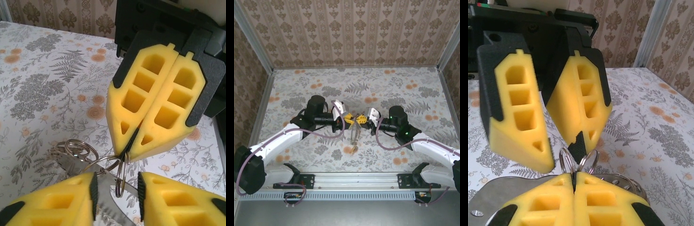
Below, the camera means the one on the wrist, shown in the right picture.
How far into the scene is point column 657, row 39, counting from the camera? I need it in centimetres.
77.2 centimetres

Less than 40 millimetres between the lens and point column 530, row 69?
No

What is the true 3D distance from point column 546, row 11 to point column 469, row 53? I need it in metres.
0.061 metres

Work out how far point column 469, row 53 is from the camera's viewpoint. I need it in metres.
0.114 metres

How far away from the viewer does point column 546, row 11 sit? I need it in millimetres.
132 millimetres

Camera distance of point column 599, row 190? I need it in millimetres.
73 millimetres

